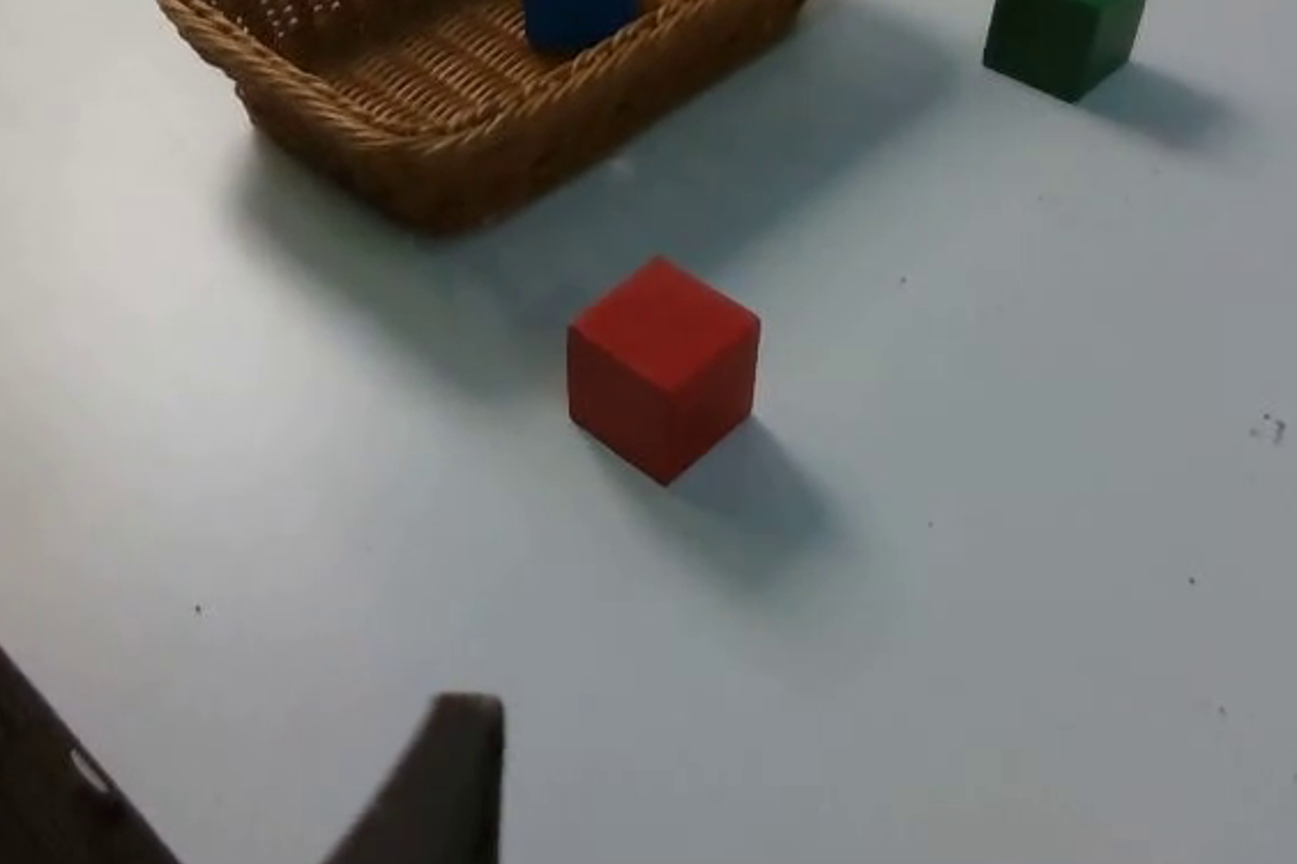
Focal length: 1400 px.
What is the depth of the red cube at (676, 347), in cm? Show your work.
True size ≈ 6.9 cm
Edges: (606, 444), (718, 291)
Apparent size = √((718 − 606)² + (444 − 291)²) = 190 px
Depth = focal length × true size / apparent size = 1400 × 6.9 / 190 = 50.8 cm
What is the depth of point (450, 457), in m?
0.523
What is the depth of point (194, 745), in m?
0.447
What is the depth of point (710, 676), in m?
0.458
